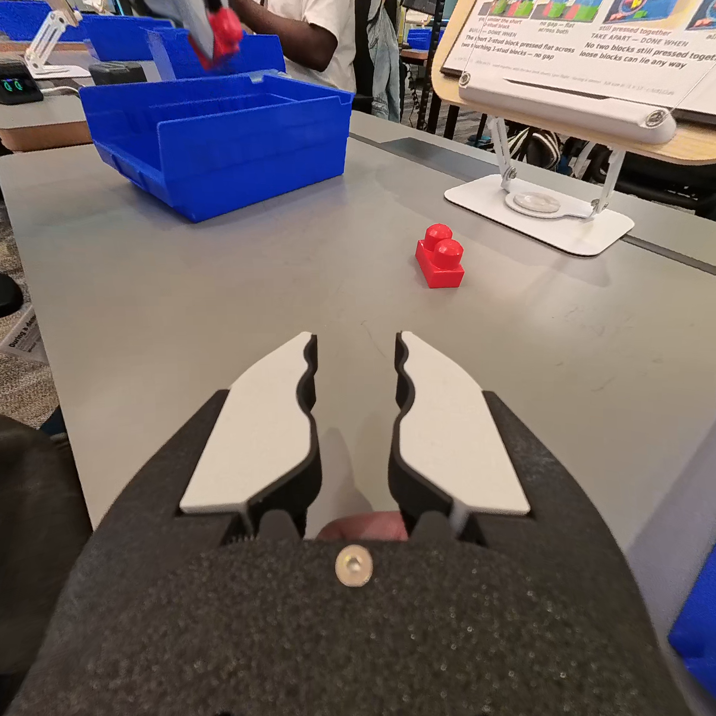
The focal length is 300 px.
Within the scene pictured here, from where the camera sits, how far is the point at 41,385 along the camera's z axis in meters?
1.047

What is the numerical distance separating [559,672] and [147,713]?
5.2 cm

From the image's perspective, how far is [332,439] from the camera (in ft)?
0.628

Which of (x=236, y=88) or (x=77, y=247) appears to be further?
(x=236, y=88)

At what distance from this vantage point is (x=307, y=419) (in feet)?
0.269

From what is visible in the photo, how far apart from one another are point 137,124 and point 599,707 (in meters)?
0.634

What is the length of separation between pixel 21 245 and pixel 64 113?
1.517 feet

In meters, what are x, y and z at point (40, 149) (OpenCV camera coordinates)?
(-0.561, -0.368, 0.531)

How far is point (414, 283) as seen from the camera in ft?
1.006

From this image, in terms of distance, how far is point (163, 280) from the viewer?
292 mm

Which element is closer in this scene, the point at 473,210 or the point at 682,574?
the point at 682,574

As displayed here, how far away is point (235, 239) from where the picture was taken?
13.70 inches

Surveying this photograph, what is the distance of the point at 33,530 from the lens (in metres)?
0.186

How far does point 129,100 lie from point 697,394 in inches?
27.58

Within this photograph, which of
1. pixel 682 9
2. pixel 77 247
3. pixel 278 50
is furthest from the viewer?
pixel 278 50

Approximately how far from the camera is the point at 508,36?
1.040 ft

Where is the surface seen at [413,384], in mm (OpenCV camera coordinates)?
(18, 8, 96)

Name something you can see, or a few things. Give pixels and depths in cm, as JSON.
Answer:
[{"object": "grey table", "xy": [194, 310], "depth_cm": 26.6}, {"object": "red two-stud block", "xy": [439, 261], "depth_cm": 28.7}, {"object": "white stand", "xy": [542, 209], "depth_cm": 41.2}, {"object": "bin", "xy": [217, 151], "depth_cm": 33.4}]
